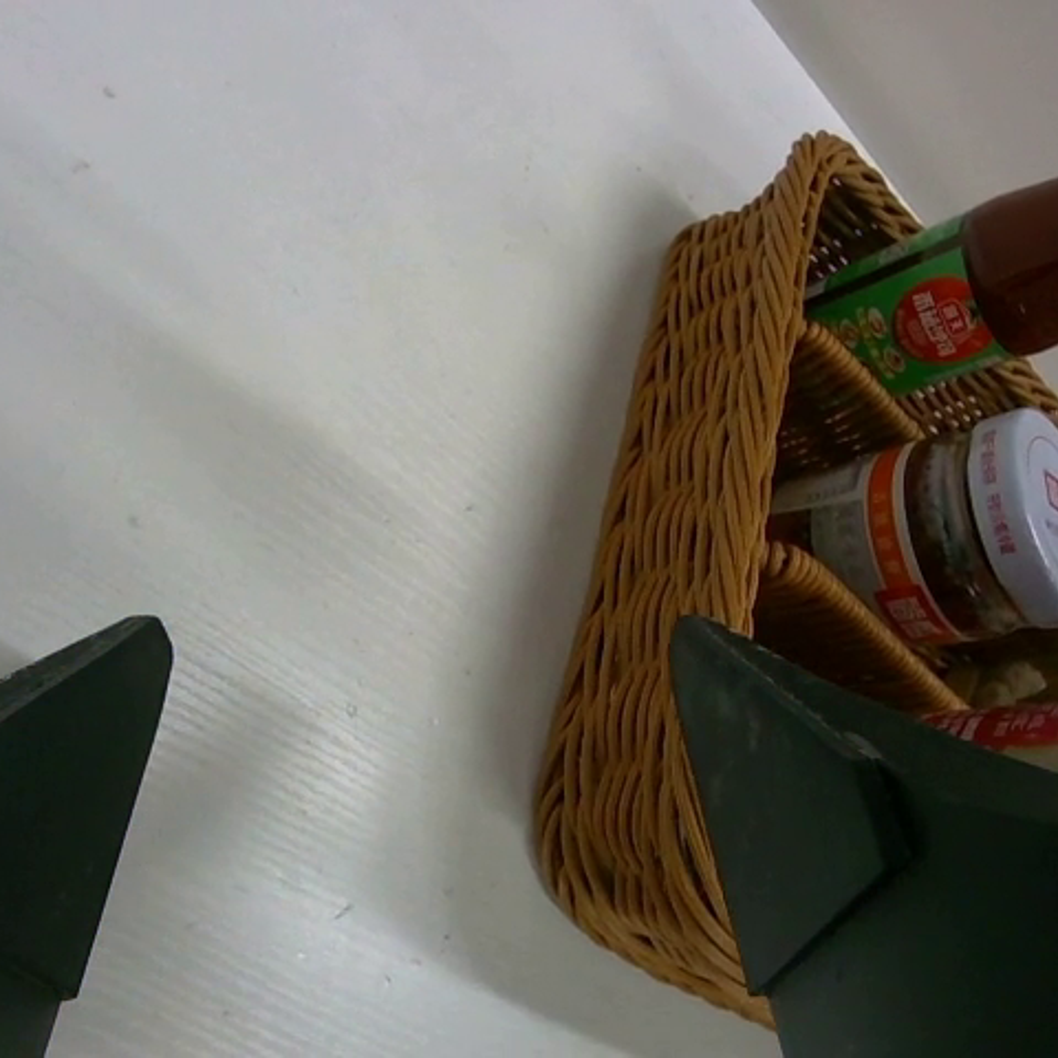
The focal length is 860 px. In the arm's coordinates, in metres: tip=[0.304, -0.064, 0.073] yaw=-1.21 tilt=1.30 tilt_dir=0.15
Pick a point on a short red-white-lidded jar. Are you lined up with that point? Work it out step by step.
Short red-white-lidded jar: at (966, 538)
Going straight down, the gripper lands at: (259, 689)
Gap right in the image: about 0.154 m
Gap up in the image: about 0.041 m
Image right, in the arm's axes = (cos(yaw), sin(yaw)) = (cos(-1.21), sin(-1.21)) = (0.353, -0.936)
Image up, in the arm's axes = (-sin(yaw), cos(yaw)) = (0.936, 0.353)
Move = gap right * image right + gap up * image up = 0.154 * (0.353, -0.936) + 0.041 * (0.936, 0.353) = (0.093, -0.130) m
Target = tip + move = (0.304, -0.064) + (0.093, -0.130) = (0.397, -0.194) m
Length of the move = sqrt(0.093^2 + (-0.130)^2) = 0.160 m
Lined up (within 0.02 m)? 0.160 >= 0.02, so no
